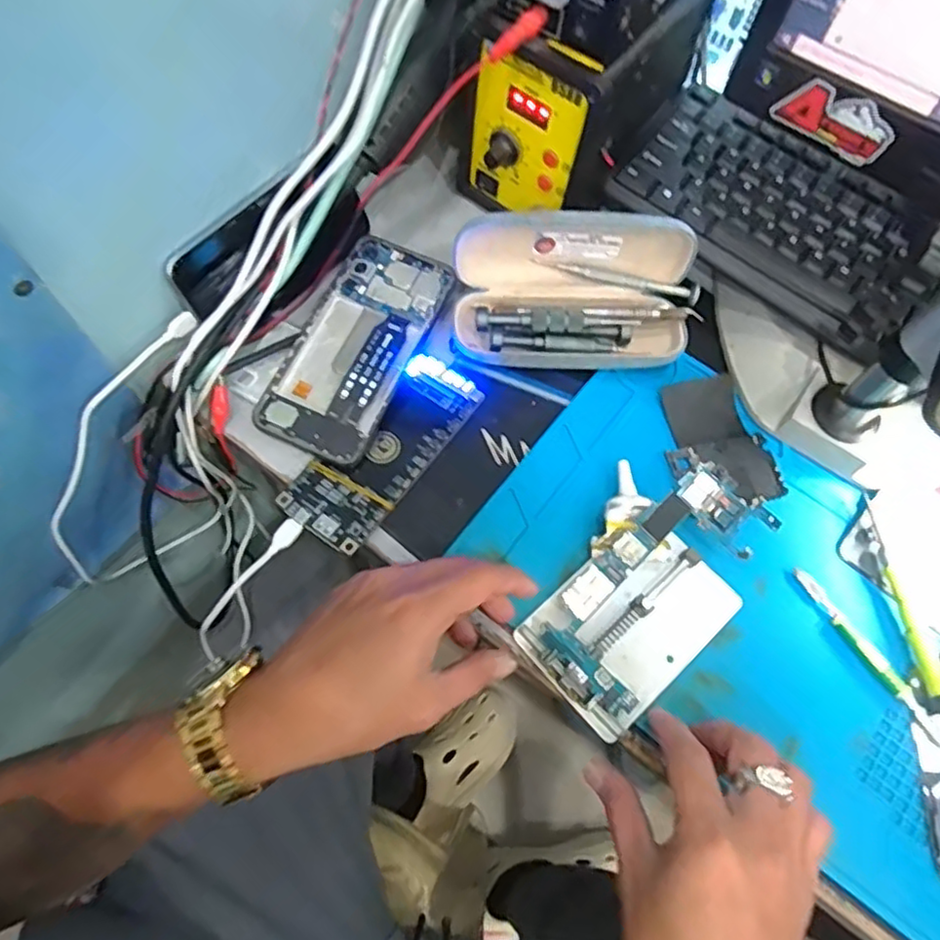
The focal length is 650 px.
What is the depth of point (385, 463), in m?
0.414
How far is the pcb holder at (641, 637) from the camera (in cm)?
38.1
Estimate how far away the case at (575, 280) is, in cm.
43.5
